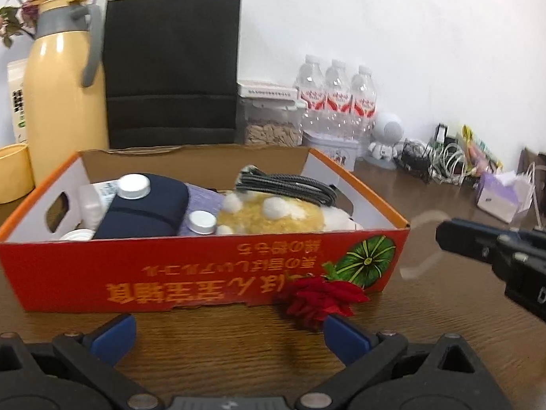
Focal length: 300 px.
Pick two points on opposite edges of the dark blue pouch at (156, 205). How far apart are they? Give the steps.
Real size ≈ 7.5 cm
Endpoints: (108, 207), (188, 204)
Size in the image = √((188 − 108)² + (207 − 204)²) = 80 px
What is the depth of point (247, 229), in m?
0.236
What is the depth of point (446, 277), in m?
0.271
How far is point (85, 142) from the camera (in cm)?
38.7
